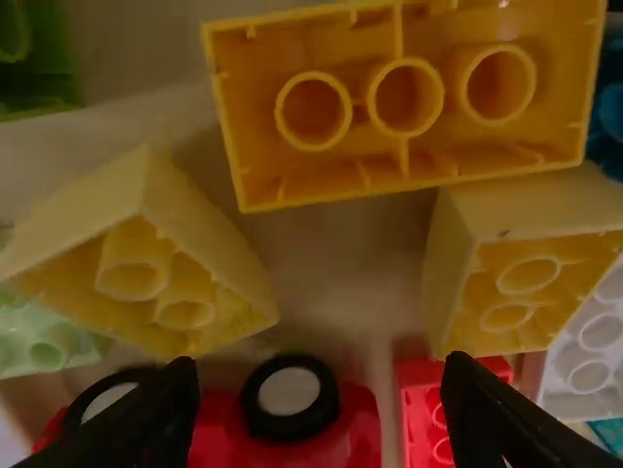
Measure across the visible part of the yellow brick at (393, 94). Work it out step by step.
Physical span ≈ 7.2 cm
Edge pixels: (219, 119), (596, 65)
Span in pixels = √((596 - 219)² + (119 - 65)²) = 381 px
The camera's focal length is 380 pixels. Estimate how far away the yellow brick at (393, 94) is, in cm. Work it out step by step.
Depth = focal length × physical span / span in pixels = 380 × 7.2 / 381 = 7.2 cm
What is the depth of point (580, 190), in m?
0.083
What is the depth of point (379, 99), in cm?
8.0
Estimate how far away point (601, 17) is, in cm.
6.8
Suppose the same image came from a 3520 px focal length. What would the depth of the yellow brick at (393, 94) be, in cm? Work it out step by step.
Depth = focal length × physical span / span in pixels = 3520 × 7.2 / 381 = 66.5 cm
